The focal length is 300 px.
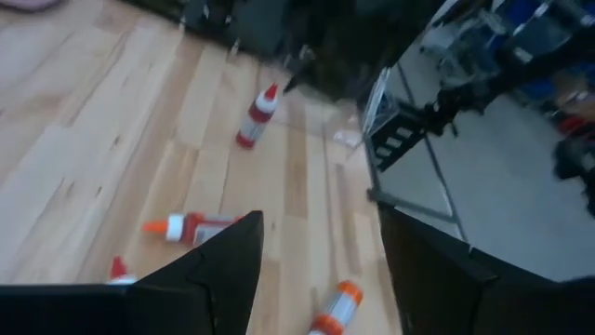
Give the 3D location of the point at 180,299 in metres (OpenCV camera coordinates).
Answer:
(-0.018, 0.020, 0.046)

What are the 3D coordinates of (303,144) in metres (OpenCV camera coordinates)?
(0.008, -0.048, 0.555)

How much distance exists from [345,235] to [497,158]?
3.536 m

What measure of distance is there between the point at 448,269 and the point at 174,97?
0.493 meters

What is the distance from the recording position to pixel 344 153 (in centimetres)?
60.0

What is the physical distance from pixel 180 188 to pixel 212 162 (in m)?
0.065

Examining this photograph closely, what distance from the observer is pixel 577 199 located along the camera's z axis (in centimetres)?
366.9

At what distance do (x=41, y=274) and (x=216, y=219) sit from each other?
165mm

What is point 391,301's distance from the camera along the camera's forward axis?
44.1cm

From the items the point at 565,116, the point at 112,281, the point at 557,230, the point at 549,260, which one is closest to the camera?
the point at 112,281

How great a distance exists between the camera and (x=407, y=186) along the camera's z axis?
2207 mm

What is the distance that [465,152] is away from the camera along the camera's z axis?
3.016 metres

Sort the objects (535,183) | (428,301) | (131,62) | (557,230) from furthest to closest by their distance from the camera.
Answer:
(535,183) > (557,230) > (131,62) > (428,301)

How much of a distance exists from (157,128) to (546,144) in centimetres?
555.2

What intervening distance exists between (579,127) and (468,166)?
11.431 feet

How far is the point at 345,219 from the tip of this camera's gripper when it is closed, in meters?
0.395

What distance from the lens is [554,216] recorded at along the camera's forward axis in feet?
10.066

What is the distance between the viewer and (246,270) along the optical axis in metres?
0.082

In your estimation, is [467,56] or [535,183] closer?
[535,183]

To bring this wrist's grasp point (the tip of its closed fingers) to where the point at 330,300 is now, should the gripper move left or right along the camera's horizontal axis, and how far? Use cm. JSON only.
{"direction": "right", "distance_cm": 3.1}

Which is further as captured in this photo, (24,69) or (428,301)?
(24,69)

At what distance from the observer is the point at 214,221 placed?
1.142 feet

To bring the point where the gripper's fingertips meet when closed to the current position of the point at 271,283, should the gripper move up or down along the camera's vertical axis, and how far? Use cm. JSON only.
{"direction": "down", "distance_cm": 12.0}

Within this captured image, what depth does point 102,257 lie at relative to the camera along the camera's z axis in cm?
30.6

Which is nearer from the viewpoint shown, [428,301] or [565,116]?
[428,301]

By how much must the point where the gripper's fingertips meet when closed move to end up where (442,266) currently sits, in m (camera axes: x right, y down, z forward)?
(0.023, 0.003, -0.040)

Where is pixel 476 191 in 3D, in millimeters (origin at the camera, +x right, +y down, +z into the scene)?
(1554, 180, 2625)
